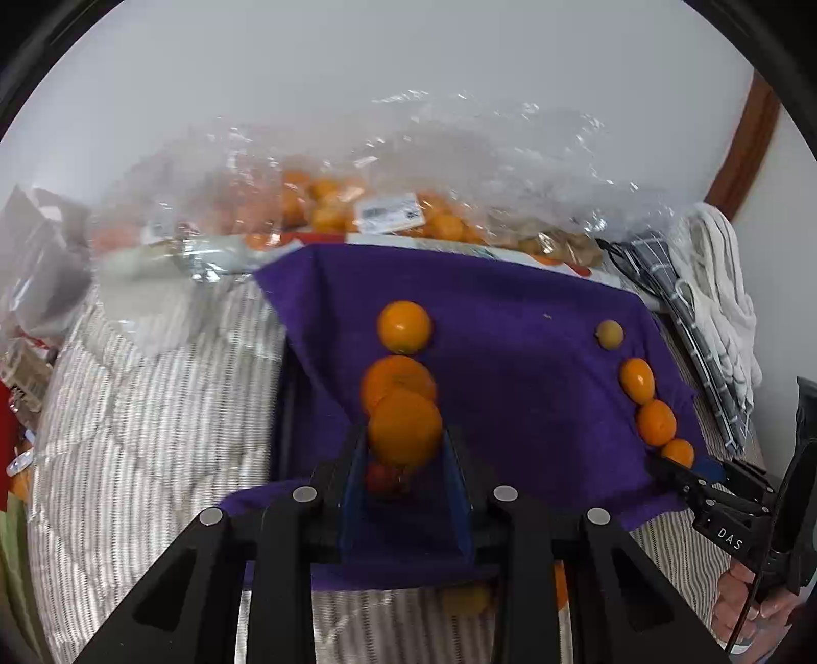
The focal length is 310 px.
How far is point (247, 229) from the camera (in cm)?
20.4
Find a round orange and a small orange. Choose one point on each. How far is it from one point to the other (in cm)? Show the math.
Round orange: at (392, 372), depth ≈ 16.1 cm
Small orange: at (404, 324), depth ≈ 18.7 cm
Difference in the image plane ≈ 2.8 cm
Depth difference = 18.7 − 16.1 = 2.6 cm
Straight-line distance = √(difference in the image plane² + depth difference²) = √(2.8² + 2.6²) = 3.8 cm
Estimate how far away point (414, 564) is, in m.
0.11
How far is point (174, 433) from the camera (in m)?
0.15
